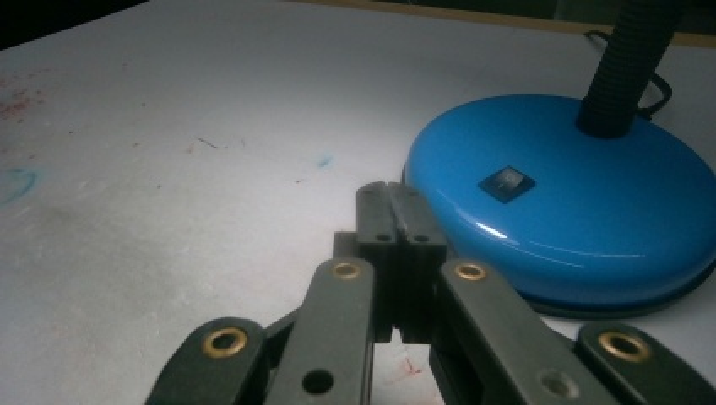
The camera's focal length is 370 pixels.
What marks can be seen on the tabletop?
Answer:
The pale surface has red and blue smudges and a few small dark specks.
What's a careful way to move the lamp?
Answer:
Lift it by its base
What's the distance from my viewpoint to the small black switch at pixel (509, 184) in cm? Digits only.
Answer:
16.0
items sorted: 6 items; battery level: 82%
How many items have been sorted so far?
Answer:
6 items
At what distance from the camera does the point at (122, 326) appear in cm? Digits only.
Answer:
15.2
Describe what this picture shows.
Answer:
A dark grey gripper reaches over a marked, pale tabletop beside a lamp with a round, glossy blue base and a black ridged neck.
